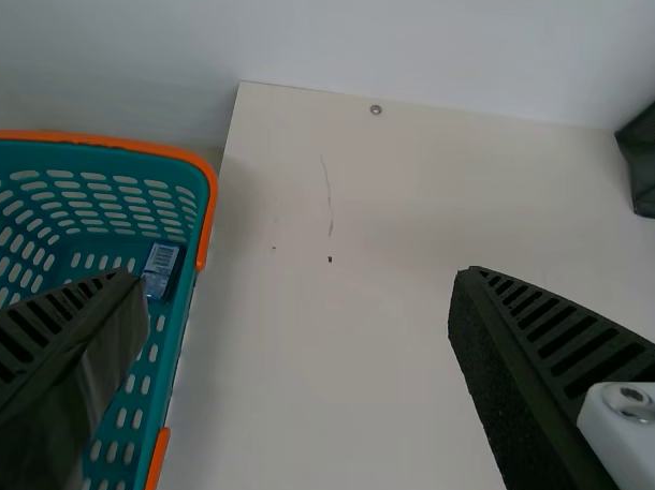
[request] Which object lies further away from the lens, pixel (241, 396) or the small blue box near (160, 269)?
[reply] small blue box near (160, 269)
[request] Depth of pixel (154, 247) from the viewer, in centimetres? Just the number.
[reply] 54.2
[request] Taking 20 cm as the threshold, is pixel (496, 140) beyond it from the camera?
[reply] yes
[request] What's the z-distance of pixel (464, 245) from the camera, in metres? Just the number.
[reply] 0.449
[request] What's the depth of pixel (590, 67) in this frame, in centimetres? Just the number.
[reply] 46.1
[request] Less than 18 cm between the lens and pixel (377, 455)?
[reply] no
